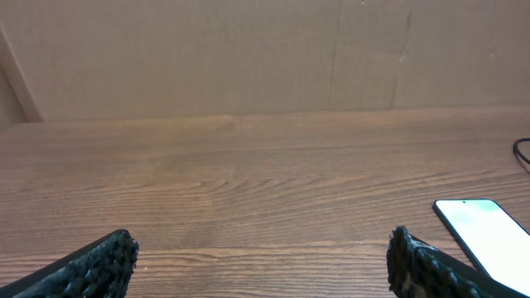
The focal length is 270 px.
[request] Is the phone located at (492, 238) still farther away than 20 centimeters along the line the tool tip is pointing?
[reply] no
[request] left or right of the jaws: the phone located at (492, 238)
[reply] right
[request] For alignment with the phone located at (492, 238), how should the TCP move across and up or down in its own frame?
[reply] 24.4 centimeters to the right; 14.0 centimeters down
